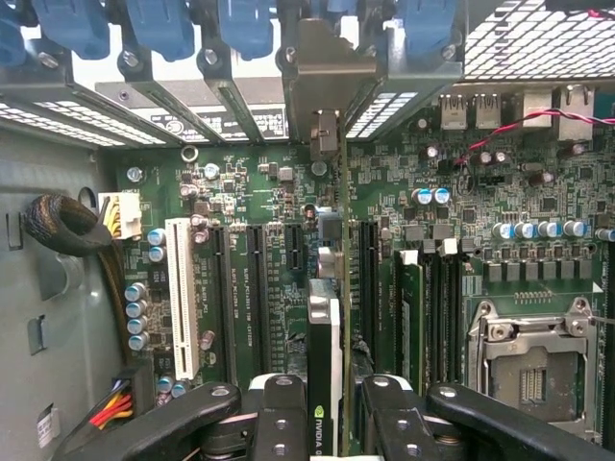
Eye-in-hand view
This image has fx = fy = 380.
In this image, the depth of the point at (x=331, y=77) is roughly 9.9 centimetres.
Straight-line distance, the point at (x=199, y=325) to the point at (x=545, y=413): 20.7 centimetres.
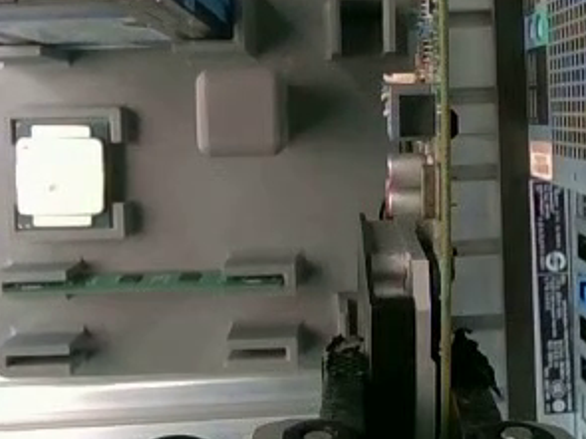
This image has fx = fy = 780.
In this image, the depth of the point at (x=324, y=56) is roughly 39.5 centimetres.
Straight-line distance, the point at (x=293, y=126) to the point at (x=324, y=56): 3.9 centimetres.
